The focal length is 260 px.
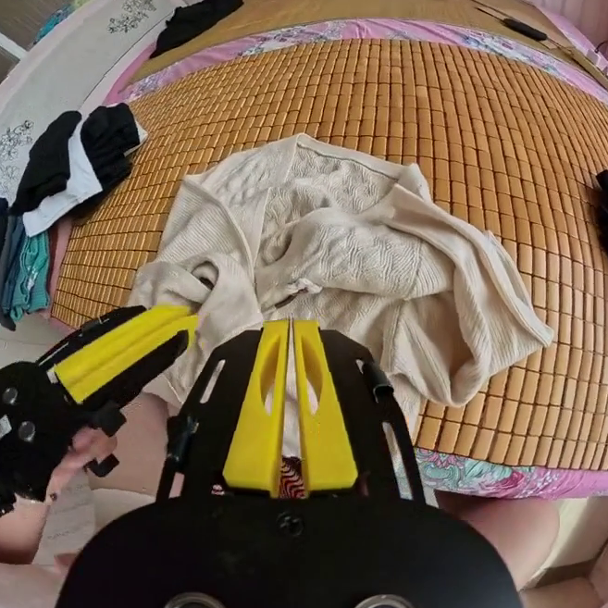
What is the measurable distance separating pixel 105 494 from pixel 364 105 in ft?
2.528

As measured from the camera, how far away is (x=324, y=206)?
1.070ft

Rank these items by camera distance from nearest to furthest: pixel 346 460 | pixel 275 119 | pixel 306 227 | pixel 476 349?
pixel 346 460 < pixel 476 349 < pixel 306 227 < pixel 275 119

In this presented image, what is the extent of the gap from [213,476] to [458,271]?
0.253 m

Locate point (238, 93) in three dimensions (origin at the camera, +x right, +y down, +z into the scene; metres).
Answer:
(-0.146, -0.492, 0.484)

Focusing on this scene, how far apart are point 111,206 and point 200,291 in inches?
18.58

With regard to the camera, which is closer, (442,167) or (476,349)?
(476,349)

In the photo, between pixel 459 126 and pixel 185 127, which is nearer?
pixel 459 126

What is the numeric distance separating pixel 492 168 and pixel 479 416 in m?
0.346

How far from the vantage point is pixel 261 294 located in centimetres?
32.0

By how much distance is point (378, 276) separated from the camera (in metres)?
0.242

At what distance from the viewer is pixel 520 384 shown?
23.9 centimetres

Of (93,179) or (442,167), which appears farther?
(93,179)

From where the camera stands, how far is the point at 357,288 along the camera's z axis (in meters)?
0.260

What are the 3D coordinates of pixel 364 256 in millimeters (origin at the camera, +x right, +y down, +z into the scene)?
(58, -46, 247)

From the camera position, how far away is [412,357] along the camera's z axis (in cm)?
24.7

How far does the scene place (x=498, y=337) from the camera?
0.241m

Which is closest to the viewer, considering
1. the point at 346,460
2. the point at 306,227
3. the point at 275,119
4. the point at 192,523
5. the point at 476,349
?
the point at 192,523

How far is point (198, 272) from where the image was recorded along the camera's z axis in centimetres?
31.1

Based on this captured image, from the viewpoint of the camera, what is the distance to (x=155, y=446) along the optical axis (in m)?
0.359

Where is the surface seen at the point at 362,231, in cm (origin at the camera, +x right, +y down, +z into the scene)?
(6.3, -7.8, 27.2)

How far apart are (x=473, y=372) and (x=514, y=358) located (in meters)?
0.078

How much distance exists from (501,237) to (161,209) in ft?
1.880
